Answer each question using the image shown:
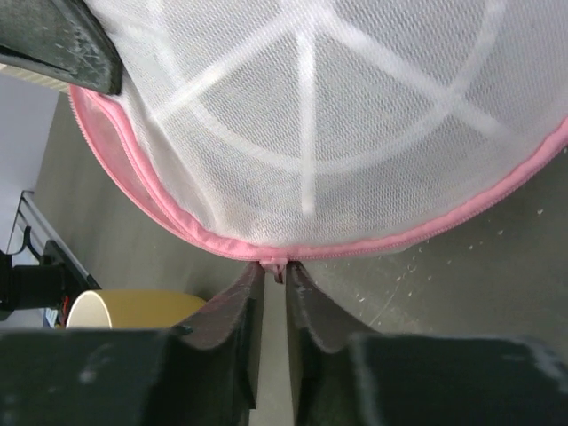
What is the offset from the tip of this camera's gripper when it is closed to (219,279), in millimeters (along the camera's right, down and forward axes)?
(-56, 38, 173)

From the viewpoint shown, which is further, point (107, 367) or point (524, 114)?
point (524, 114)

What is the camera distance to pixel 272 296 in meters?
0.28

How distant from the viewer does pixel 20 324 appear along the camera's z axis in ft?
2.11

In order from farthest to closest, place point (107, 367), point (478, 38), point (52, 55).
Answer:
1. point (52, 55)
2. point (478, 38)
3. point (107, 367)

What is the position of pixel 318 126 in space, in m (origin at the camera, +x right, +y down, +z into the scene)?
(0.010, -0.026, 0.102)

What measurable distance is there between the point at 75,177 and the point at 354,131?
0.58 metres

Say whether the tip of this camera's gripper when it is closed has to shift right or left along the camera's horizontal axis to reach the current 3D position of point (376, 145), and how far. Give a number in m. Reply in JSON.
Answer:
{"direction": "right", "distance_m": 0.031}

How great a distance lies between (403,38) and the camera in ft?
0.29

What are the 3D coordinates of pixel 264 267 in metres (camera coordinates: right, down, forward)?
(-0.007, 0.019, 0.131)

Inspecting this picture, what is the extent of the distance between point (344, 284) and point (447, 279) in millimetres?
68

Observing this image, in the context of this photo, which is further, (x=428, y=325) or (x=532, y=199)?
(x=428, y=325)

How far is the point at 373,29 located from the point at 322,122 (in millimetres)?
27

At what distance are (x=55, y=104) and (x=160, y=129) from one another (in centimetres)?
72.0

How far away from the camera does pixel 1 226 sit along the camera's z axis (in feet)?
2.31

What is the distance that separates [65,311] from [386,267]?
48.0 cm

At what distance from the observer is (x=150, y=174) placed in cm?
11.9

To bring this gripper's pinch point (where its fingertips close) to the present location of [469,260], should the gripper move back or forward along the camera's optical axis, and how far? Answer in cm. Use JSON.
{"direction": "forward", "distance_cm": 4.8}

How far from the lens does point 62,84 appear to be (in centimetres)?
44.2

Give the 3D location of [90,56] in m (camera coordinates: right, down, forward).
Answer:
(-0.061, -0.051, 0.109)

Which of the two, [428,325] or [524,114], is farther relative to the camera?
[428,325]

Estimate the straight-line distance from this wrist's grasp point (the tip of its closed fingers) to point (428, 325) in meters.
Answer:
0.12

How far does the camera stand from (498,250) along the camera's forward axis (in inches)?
7.42

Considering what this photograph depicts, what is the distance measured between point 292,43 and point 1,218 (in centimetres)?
84.0

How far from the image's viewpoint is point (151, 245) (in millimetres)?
399

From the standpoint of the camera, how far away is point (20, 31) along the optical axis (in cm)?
10.8

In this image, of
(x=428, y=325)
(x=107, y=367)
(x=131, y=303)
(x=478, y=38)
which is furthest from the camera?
(x=131, y=303)
